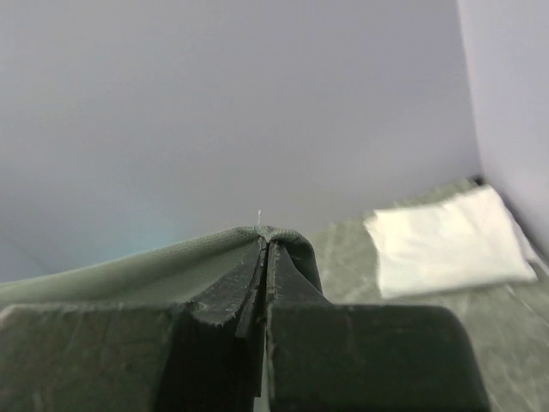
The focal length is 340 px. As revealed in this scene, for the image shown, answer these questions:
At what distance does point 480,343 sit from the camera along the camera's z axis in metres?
0.50

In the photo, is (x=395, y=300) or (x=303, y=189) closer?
(x=395, y=300)

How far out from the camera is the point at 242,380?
65 mm

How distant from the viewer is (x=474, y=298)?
21.96 inches

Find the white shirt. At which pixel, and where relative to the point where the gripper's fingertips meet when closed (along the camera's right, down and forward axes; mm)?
(450, 240), offset (325, 50, 483)

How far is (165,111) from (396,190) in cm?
54.7

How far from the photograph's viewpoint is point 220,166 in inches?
30.14

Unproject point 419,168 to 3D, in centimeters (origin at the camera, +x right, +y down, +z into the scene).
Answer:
(31.2, -8.0, 76.1)

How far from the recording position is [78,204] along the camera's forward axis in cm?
84.2

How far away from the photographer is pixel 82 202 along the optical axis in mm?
837

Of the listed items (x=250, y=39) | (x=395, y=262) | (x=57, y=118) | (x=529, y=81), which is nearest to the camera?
(x=529, y=81)

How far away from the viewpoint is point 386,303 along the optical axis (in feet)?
2.04

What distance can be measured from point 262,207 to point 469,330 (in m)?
0.50

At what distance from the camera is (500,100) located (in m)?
0.55

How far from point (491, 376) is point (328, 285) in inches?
12.61

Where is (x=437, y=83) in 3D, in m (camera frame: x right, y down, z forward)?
(0.303, -0.233, 0.647)

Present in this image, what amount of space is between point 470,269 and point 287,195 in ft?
1.35

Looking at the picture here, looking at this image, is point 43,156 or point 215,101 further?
point 43,156
